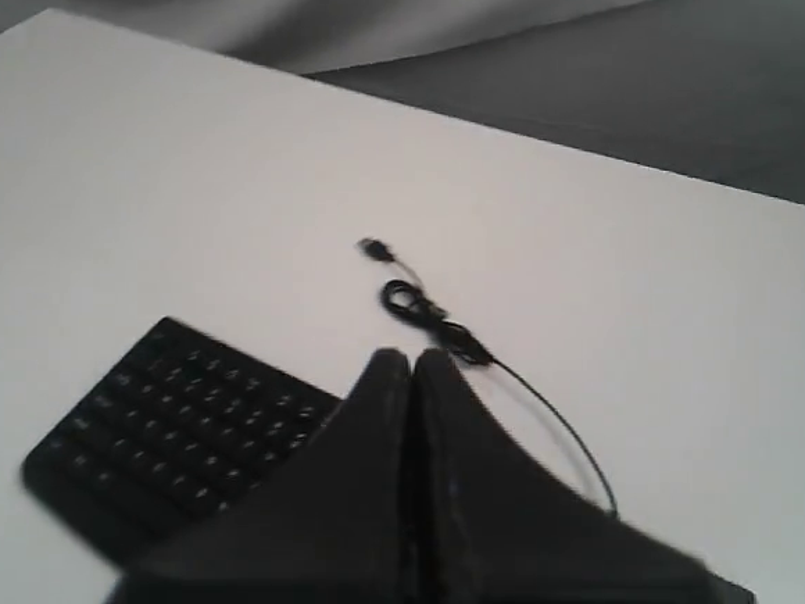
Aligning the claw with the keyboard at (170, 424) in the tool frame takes 158mm to the left and 208mm down.
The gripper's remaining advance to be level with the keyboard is 300mm.
